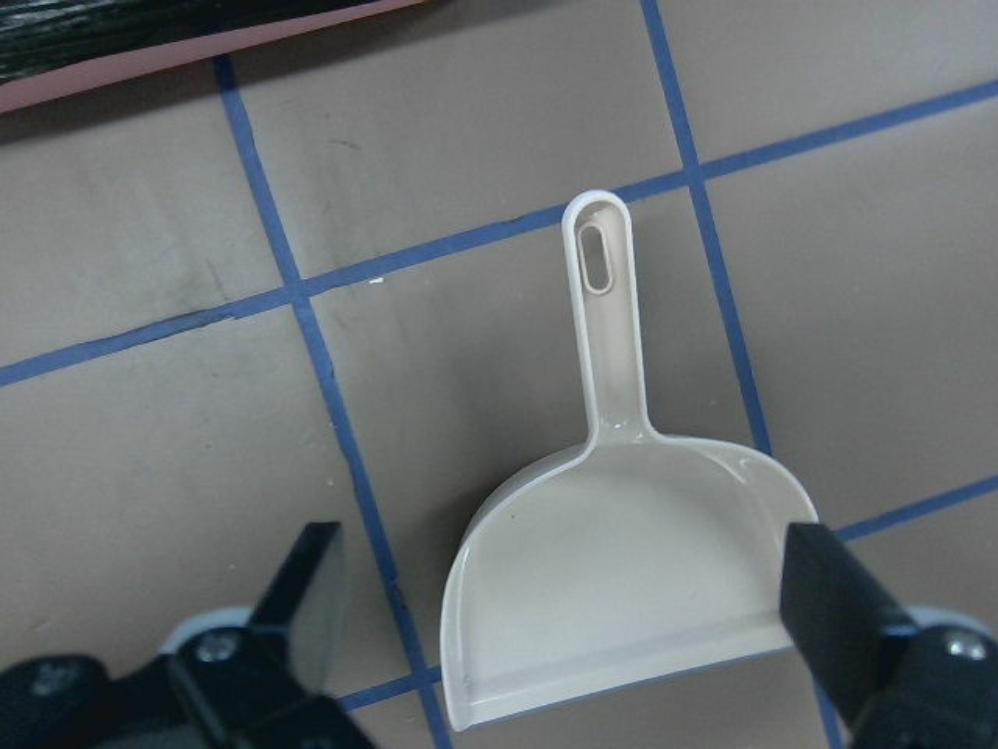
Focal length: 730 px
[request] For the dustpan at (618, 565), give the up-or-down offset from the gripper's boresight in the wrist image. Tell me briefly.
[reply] A correction of 133 mm down.
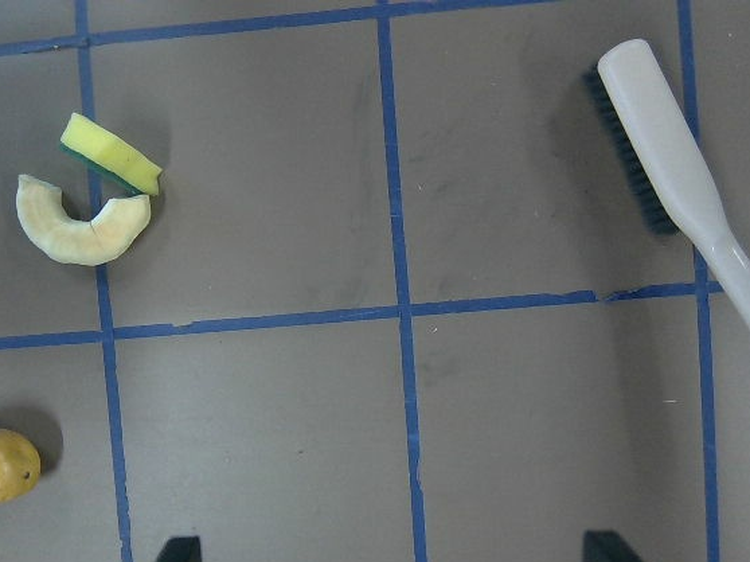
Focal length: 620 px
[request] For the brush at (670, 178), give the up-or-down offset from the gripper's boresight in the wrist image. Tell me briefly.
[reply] A correction of 131 mm up.
